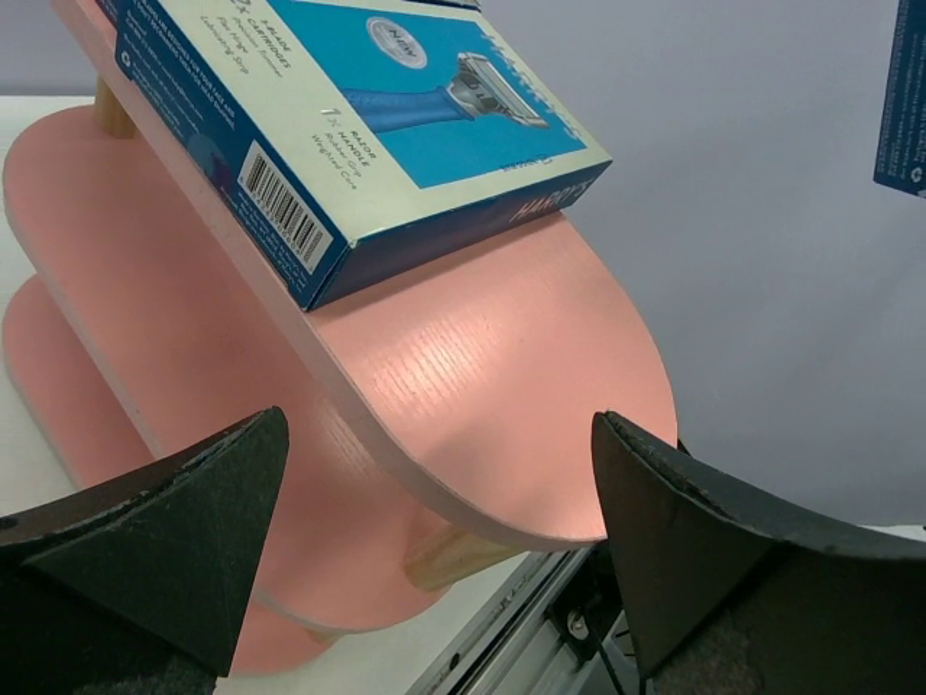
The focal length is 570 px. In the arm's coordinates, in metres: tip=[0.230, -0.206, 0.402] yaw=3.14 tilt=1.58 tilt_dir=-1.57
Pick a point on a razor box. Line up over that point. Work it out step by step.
Razor box: at (374, 136)
Going straight down, the gripper lands at: (236, 604)
Gap right in the picture ≈ -0.036 m, ignoring height (the point only appears right of the landing spot because of the viewpoint)
Gap up in the picture ≈ 0.092 m
Picture right, in the arm's axes = (cos(yaw), sin(yaw)) = (cos(3.14), sin(3.14)) = (-1.000, 0.002)
Picture up, in the arm's axes = (-sin(yaw), cos(yaw)) = (-0.002, -1.000)
Move = gap right × picture right + gap up × picture up = -0.036 × (-1.000, 0.002) + 0.092 × (-0.002, -1.000) = (0.036, -0.092) m
Goal = tip + move = (0.230, -0.206) + (0.036, -0.092) = (0.266, -0.298) m
Distance to move = √(0.036² + (-0.092)²) = 0.099 m
Already lined up (within 0.02 m)? 0.099 ≥ 0.02, so no
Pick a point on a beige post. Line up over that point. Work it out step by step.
Beige post: at (110, 116)
Going straight down, the gripper lands at: (236, 604)
Gap right in the picture ≈ -0.162 m
Gap up in the picture ≈ 0.272 m
Picture right, in the arm's axes = (cos(yaw), sin(yaw)) = (cos(3.14), sin(3.14)) = (-1.000, 0.002)
Picture up, in the arm's axes = (-sin(yaw), cos(yaw)) = (-0.002, -1.000)
Move = gap right × picture right + gap up × picture up = -0.162 × (-1.000, 0.002) + 0.272 × (-0.002, -1.000) = (0.161, -0.272) m
Goal = tip + move = (0.230, -0.206) + (0.161, -0.272) = (0.391, -0.478) m
Distance to move = √(0.161² + (-0.272)²) = 0.316 m
Already lined up (within 0.02 m)? 0.316 ≥ 0.02, so no
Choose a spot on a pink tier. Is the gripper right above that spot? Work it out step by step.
Pink tier: at (84, 423)
Going straight down, the gripper lands at: (236, 604)
Gap right in the picture ≈ -0.113 m
Gap up in the picture ≈ 0.150 m
Picture right, in the arm's axes = (cos(yaw), sin(yaw)) = (cos(3.14), sin(3.14)) = (-1.000, 0.002)
Picture up, in the arm's axes = (-sin(yaw), cos(yaw)) = (-0.002, -1.000)
Move = gap right × picture right + gap up × picture up = -0.113 × (-1.000, 0.002) + 0.150 × (-0.002, -1.000) = (0.113, -0.150) m
Goal = tip + move = (0.230, -0.206) + (0.113, -0.150) = (0.343, -0.356) m
Distance to move = √(0.113² + (-0.150)²) = 0.188 m
Lined up (within 0.02 m)? 0.188 ≥ 0.02, so no
